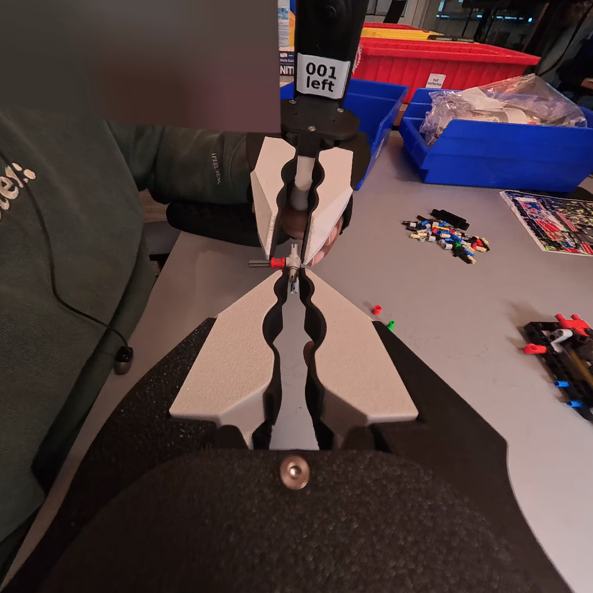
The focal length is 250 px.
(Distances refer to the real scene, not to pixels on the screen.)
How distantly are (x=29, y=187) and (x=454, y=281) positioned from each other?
38.3cm

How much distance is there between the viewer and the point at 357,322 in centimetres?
9.4

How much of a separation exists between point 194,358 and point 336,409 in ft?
0.148

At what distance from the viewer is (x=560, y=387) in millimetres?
221

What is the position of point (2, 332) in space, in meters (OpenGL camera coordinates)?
(-0.144, -0.018, -0.125)

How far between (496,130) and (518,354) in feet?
1.133

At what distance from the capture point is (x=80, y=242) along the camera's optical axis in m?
0.181

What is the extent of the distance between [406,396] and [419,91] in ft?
2.171

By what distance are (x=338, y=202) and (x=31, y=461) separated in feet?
0.730

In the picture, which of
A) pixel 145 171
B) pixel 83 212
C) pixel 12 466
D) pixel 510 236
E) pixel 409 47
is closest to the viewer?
pixel 12 466

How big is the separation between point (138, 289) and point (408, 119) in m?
0.612

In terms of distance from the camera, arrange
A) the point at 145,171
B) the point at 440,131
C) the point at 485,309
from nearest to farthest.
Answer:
the point at 485,309
the point at 145,171
the point at 440,131

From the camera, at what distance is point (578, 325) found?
0.764ft

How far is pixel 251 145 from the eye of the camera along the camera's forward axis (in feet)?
0.591

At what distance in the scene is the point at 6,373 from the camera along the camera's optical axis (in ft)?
0.402

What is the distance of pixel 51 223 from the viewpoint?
6.44 inches

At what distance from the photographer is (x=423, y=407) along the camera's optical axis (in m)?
0.066

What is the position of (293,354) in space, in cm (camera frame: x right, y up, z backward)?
(-0.3, -5.3, -23.1)

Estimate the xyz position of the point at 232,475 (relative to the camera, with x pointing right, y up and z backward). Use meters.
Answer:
(-0.012, -0.034, -0.049)

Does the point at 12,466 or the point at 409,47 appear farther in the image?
the point at 409,47

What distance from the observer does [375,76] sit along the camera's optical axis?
0.621m

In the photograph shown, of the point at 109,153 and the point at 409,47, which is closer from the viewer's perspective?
the point at 109,153
